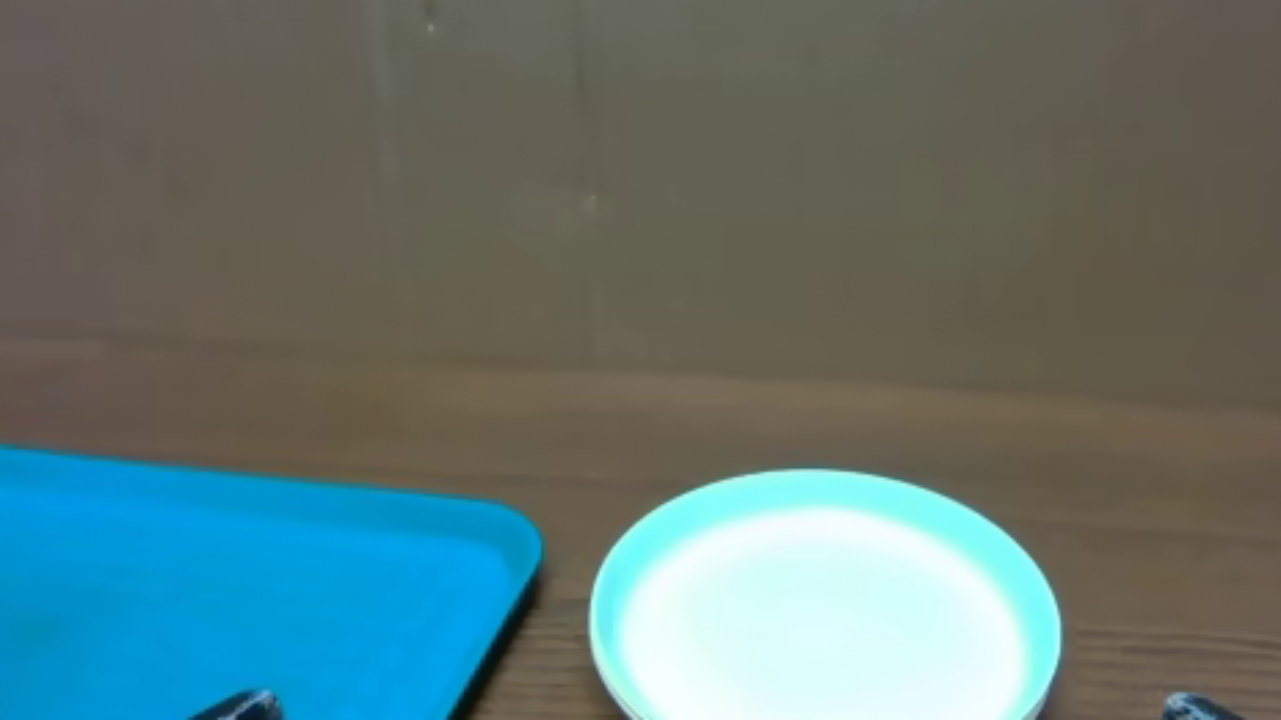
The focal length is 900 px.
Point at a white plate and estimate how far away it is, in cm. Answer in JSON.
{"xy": [824, 619], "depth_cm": 38.5}
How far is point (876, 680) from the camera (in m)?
0.353
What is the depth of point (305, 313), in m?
0.672
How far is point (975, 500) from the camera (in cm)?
48.7
